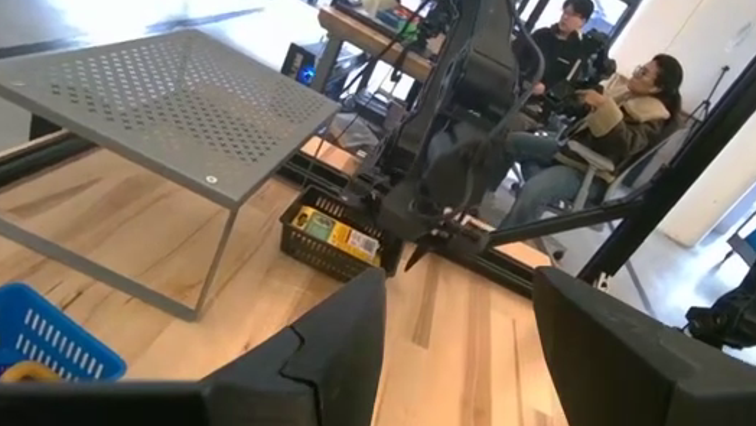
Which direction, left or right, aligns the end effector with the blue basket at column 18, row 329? left
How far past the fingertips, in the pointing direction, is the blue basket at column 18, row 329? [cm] 20.0 centimetres
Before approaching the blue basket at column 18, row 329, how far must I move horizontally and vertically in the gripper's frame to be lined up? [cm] left: 31.8 centimetres and down: 15.3 centimetres
